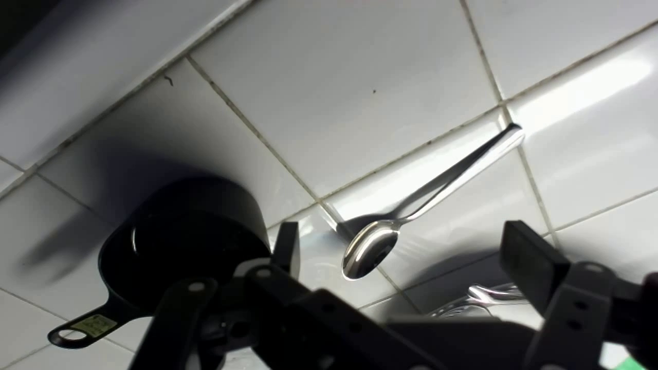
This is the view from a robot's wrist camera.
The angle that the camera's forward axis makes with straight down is 40°.
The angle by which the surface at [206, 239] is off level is 2°.
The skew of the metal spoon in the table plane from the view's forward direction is 48°.
